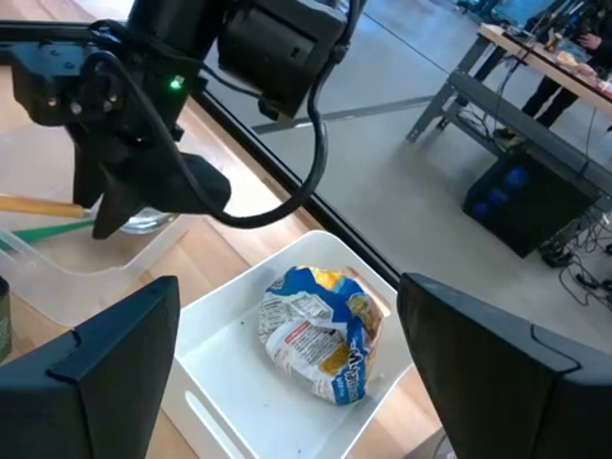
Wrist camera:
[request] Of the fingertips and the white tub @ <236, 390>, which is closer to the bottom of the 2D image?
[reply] the white tub @ <236, 390>
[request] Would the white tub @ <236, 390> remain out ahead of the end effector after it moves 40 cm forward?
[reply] no
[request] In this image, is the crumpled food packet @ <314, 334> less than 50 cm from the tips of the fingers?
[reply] yes
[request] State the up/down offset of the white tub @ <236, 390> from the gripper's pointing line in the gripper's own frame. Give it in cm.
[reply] 18.3 down
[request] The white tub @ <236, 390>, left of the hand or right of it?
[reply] left
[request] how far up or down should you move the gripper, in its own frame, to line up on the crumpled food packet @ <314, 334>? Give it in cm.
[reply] 12.9 down
